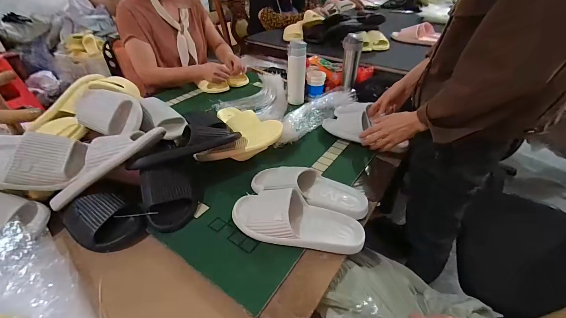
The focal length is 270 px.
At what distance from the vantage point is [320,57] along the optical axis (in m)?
1.17

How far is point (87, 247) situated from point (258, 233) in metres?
0.33

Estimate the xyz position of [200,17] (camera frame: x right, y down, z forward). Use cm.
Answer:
(-39.1, -66.7, 126.5)

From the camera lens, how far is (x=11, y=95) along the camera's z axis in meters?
2.00

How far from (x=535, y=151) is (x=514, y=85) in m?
1.78

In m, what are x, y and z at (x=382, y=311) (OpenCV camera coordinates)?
(0.172, 0.263, 0.463)

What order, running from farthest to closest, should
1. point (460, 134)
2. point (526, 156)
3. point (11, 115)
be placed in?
point (526, 156)
point (11, 115)
point (460, 134)

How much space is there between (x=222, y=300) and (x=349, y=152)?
1.704ft

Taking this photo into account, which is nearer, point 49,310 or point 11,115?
point 49,310

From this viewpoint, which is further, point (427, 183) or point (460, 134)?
point (427, 183)

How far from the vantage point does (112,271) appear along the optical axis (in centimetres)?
48.8

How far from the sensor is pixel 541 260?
1.11 metres

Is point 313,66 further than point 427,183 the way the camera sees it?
Yes

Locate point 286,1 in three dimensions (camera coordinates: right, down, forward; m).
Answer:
(0.026, -1.065, 1.808)

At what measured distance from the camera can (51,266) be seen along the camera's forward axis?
0.48m

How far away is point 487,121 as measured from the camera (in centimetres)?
53.4

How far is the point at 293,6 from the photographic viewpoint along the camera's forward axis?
1.85 meters

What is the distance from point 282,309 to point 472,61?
1.828 feet

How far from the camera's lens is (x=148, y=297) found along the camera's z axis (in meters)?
0.47

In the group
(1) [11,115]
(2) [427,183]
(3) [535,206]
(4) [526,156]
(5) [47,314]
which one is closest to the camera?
(5) [47,314]

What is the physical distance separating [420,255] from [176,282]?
2.424ft

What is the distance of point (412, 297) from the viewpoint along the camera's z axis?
0.53 meters

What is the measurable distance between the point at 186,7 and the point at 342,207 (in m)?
1.13
